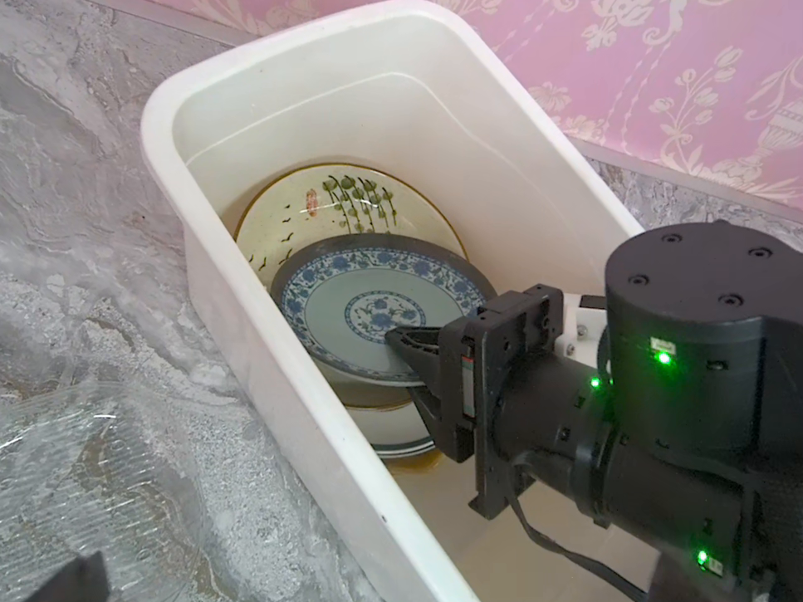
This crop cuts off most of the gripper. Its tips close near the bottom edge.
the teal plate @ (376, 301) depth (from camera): 39.2 centimetres
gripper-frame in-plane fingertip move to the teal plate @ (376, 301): 0.4 centimetres to the right, then 10.9 centimetres down
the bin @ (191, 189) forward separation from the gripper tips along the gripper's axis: 18.9 centimetres
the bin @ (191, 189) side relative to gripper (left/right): left
